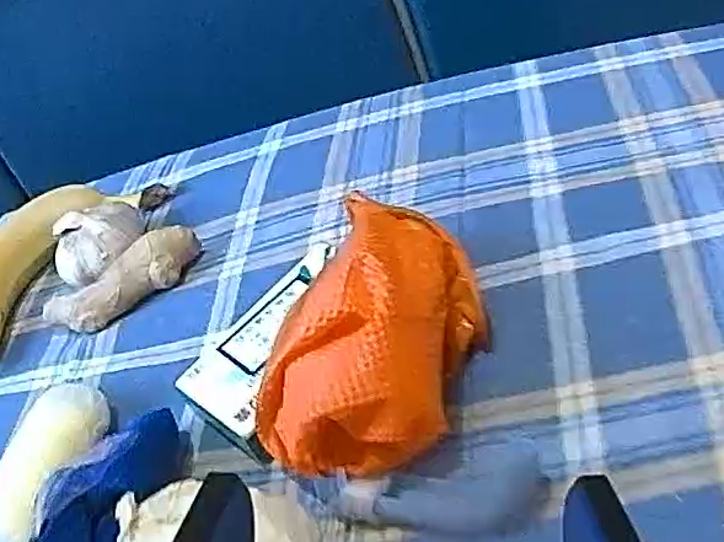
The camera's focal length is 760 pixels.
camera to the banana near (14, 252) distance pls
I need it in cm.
41.3cm
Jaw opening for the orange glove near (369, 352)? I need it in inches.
2.2in
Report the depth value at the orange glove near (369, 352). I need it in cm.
22.2cm
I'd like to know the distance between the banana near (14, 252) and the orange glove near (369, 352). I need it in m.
0.302m
